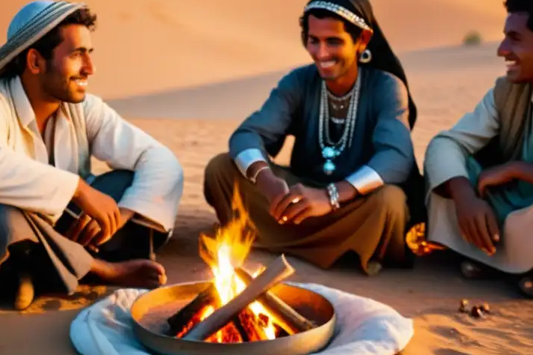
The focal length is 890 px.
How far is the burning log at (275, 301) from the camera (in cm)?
382.0
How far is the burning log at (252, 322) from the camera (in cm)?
385.9
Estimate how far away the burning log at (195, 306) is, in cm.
388.7
